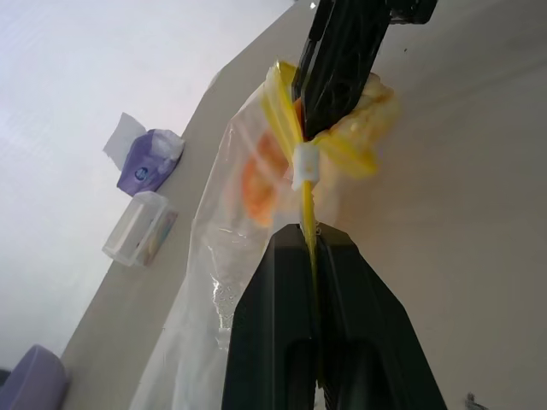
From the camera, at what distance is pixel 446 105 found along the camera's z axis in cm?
18.1

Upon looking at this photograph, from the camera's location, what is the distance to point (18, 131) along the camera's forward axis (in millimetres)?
681

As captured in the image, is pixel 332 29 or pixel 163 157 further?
pixel 163 157

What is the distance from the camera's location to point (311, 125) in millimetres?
121

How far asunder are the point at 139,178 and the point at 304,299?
613 mm

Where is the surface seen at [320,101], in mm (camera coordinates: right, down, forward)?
(17, -38, 120)

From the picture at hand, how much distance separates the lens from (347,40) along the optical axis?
0.375 feet

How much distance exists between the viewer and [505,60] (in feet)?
0.55

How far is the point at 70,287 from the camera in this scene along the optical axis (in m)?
0.73

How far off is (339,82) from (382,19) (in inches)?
1.03

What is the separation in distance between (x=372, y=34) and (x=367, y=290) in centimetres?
9.1

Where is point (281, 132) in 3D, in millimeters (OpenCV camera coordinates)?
(3, -28, 127)

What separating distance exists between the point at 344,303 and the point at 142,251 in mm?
429

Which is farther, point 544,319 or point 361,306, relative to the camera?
point 544,319

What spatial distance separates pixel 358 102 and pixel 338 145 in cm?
1.9

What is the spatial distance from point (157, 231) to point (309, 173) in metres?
0.40

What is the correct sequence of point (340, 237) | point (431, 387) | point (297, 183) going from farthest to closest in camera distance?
point (297, 183) → point (340, 237) → point (431, 387)

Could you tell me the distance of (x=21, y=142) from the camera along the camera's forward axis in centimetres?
68.4

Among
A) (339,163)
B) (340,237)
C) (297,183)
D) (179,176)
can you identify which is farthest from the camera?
(179,176)

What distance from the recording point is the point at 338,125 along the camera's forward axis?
0.405ft

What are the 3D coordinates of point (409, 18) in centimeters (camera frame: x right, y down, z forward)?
(5.1, -7.1, 12.3)

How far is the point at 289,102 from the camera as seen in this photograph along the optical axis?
4.96 inches

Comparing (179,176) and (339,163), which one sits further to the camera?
(179,176)
